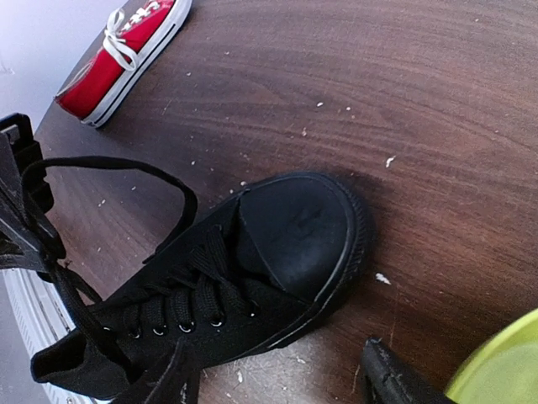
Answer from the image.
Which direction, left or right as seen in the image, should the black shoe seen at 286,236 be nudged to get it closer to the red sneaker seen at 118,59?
left
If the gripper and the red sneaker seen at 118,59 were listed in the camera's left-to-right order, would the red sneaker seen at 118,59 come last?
no
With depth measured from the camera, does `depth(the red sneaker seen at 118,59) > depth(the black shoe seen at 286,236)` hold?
yes
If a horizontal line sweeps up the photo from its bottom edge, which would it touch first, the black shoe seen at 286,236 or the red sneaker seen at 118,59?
the black shoe
